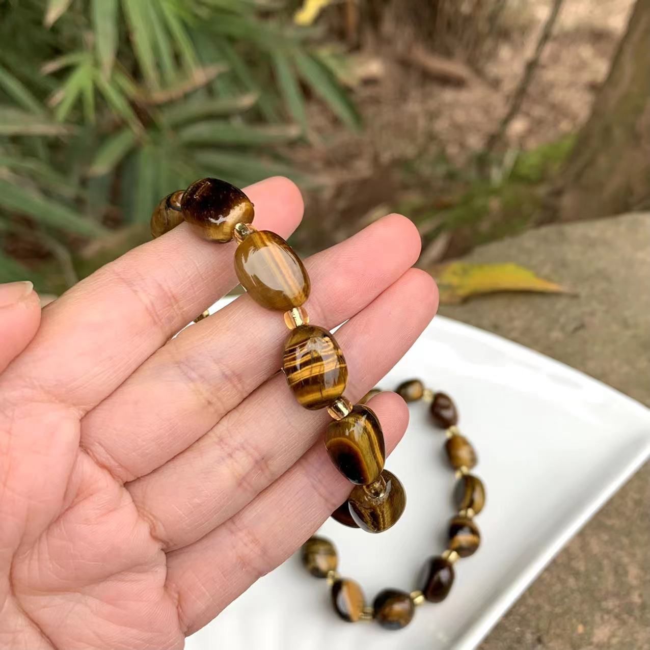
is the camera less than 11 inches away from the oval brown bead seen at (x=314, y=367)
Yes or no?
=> Yes
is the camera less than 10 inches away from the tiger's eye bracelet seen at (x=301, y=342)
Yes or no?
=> Yes
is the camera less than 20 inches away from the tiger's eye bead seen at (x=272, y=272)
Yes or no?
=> Yes
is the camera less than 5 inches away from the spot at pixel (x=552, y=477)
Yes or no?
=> No
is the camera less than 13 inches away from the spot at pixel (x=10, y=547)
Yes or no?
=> Yes
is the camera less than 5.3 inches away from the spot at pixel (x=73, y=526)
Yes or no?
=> No
